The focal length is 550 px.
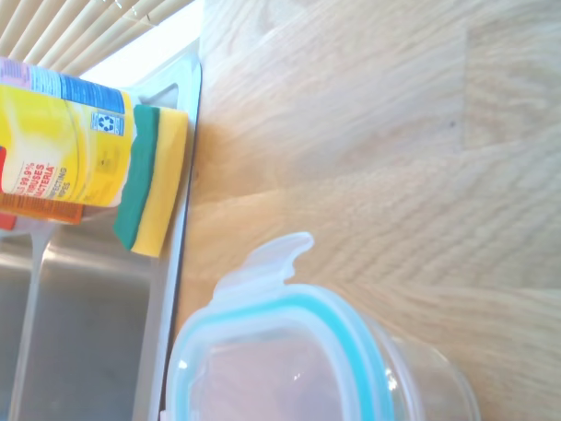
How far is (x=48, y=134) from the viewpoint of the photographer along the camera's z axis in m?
0.450

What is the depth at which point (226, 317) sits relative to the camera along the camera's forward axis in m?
0.214

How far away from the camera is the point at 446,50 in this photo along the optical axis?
0.782 ft

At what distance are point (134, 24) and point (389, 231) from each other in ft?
1.972

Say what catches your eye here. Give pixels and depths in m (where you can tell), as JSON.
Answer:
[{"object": "lid", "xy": [276, 357]}, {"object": "yellow wipes canister", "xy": [47, 142], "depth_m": 0.451}, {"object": "sponge", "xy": [152, 179], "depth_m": 0.402}]

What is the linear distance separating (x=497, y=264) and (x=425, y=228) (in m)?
0.037

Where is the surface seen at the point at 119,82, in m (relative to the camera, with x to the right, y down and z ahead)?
(-0.233, -0.185, 0.804)

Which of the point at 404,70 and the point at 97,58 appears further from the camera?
the point at 97,58

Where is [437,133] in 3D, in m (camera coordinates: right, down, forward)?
(0.066, -0.033, 0.235)

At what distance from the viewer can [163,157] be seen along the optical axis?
0.401m

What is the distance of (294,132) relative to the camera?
32.0cm

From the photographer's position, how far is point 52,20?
2.501 ft

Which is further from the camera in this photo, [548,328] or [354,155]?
[354,155]

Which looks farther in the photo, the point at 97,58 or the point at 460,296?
the point at 97,58

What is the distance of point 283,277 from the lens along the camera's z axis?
0.306 meters

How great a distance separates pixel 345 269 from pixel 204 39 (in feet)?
0.828

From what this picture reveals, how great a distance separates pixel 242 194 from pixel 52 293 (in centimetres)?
47.3

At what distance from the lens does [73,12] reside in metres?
0.731
